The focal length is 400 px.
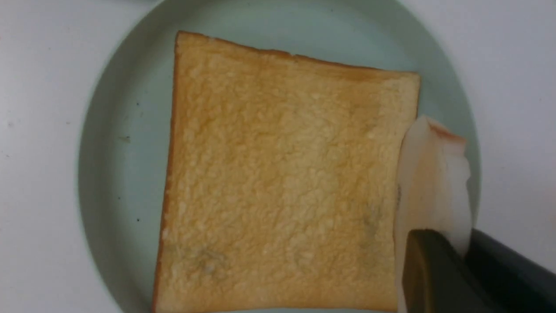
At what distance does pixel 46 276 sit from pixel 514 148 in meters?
0.289

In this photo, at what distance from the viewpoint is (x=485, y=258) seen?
10.1 centimetres

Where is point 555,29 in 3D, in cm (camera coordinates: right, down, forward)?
(20.2, -9.3, 29.1)

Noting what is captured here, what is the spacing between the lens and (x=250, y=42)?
0.208 m

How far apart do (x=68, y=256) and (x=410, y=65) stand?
8.11 inches

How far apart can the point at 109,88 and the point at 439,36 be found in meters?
0.199

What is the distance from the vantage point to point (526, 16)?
0.282 m

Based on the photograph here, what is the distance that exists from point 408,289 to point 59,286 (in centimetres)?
15.2

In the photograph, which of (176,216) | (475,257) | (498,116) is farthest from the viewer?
(498,116)

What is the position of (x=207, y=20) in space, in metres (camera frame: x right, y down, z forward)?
(-0.035, -0.068, 0.200)

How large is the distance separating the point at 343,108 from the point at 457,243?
0.089 m

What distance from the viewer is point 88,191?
6.82 inches

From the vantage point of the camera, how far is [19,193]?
0.176 metres

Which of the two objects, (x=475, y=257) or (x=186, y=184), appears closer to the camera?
(x=475, y=257)

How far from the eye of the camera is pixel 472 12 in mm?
265

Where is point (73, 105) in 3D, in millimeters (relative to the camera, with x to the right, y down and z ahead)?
(-93, -23, 184)

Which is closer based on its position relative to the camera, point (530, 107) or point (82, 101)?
point (82, 101)

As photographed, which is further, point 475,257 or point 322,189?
point 322,189

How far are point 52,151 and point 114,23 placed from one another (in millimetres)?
65

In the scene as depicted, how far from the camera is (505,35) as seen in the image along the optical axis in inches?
10.80

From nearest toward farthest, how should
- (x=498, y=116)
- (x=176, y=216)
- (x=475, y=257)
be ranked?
(x=475, y=257)
(x=176, y=216)
(x=498, y=116)

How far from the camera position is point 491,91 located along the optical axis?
10.58 inches

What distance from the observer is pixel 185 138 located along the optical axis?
0.168m
